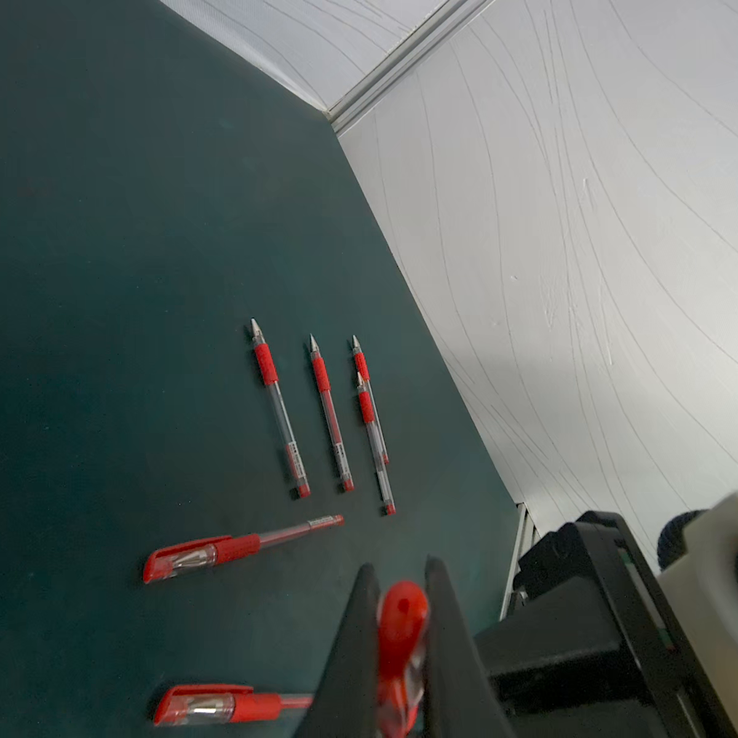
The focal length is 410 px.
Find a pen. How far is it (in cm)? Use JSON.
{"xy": [259, 339], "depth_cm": 32.2}
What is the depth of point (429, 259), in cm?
73.3
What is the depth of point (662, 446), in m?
0.624
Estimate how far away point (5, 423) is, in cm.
17.6
